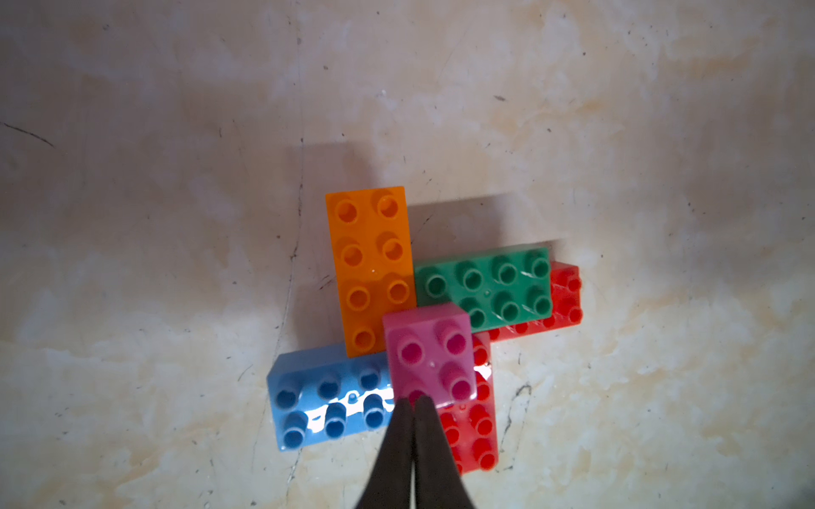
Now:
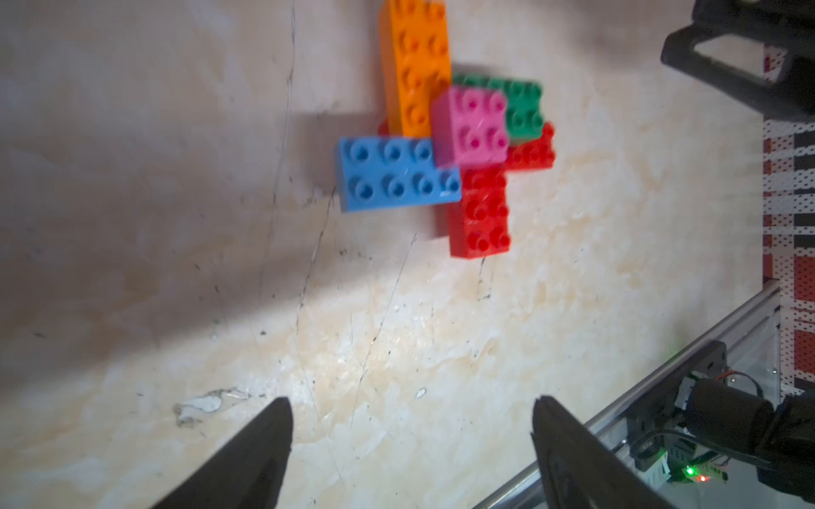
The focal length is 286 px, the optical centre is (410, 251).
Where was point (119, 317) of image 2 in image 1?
[124, 486]
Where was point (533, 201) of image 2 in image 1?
[582, 357]
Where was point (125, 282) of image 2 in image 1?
[130, 455]
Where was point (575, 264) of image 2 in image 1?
[637, 428]
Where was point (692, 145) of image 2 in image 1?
out of view
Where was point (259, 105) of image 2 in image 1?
[260, 284]
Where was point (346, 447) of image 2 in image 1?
out of view
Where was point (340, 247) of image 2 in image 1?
hidden
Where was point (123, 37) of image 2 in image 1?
[139, 236]
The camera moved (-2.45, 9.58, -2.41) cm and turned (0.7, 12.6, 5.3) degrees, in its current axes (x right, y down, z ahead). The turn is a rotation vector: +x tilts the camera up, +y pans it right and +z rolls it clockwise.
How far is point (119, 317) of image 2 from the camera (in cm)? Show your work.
In image 1: (124, 486)
Lens distortion: small, but non-square pixels can throw off triangulation
Depth by eye ≈ 13.1 cm
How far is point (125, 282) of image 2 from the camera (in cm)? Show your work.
In image 1: (130, 455)
Lens distortion: small, but non-square pixels can throw off triangulation
Depth by eye ≈ 13.1 cm
